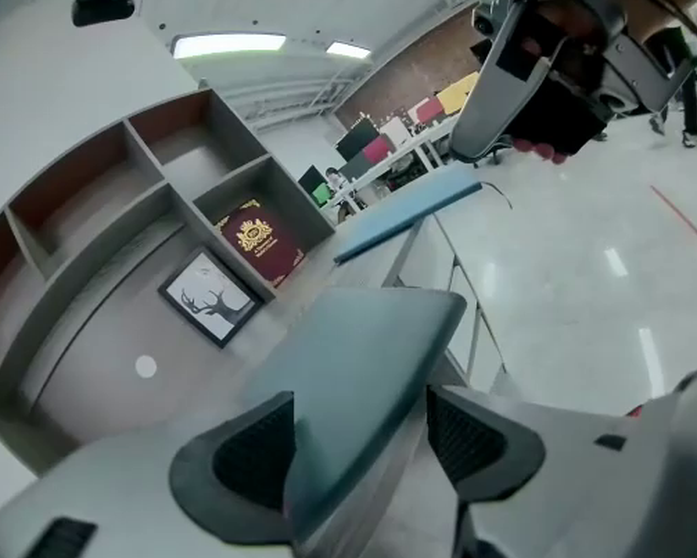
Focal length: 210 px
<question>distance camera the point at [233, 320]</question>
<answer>0.462 m.</answer>
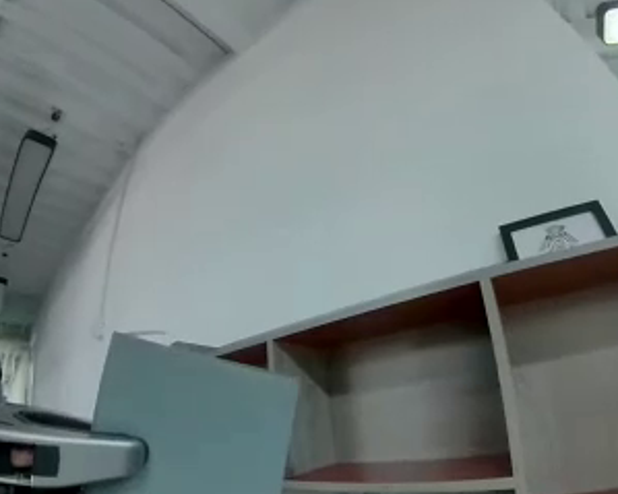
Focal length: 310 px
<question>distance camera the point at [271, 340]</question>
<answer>0.448 m.</answer>
